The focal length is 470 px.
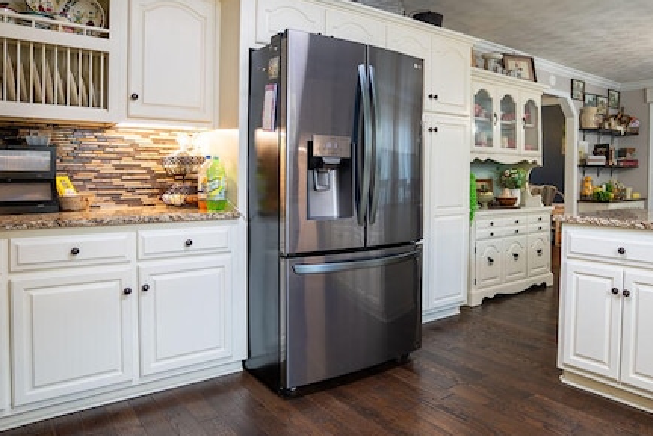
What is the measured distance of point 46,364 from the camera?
7.45 ft

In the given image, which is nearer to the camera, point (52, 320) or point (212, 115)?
point (52, 320)

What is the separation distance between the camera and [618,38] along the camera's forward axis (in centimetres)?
429

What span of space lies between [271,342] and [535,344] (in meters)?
1.76

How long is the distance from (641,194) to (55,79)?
267 inches

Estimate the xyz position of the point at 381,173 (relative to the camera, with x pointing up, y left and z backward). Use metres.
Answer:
(0.25, -0.31, -2.61)

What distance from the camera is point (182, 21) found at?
105 inches

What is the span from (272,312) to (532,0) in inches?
119

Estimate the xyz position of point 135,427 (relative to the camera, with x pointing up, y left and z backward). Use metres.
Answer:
(-0.91, 0.83, -2.25)

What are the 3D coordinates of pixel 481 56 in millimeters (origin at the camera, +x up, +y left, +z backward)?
(1578, -1522, -4429)

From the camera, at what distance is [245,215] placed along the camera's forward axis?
2717 mm

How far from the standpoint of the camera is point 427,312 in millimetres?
3551

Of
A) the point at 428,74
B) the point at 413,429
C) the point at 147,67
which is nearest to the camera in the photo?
the point at 413,429

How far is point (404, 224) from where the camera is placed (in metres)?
2.76

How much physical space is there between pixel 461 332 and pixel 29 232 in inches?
104

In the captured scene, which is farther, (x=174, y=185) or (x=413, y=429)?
(x=174, y=185)

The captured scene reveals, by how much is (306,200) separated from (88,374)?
128 cm

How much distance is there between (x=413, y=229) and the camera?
2813 mm

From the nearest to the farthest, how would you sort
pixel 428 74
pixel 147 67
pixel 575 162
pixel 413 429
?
pixel 413 429 < pixel 147 67 < pixel 428 74 < pixel 575 162

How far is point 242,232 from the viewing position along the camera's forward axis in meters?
2.72

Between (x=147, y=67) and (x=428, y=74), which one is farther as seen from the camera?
(x=428, y=74)

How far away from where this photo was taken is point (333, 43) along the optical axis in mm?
2430

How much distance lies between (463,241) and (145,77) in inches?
99.0
